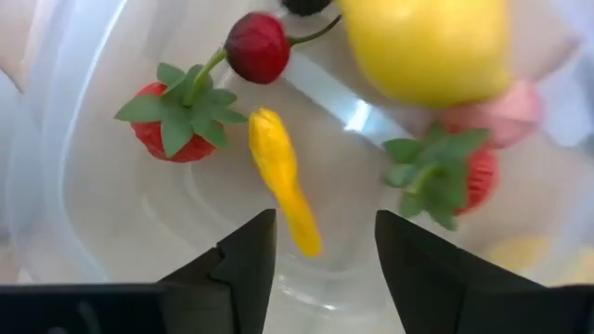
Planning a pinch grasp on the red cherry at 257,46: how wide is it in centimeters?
Just about 2.1 cm.
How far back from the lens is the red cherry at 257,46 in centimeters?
Its depth is about 10.1 cm.
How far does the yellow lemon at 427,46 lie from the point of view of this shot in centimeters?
The yellow lemon at 427,46 sits about 8.5 cm away.
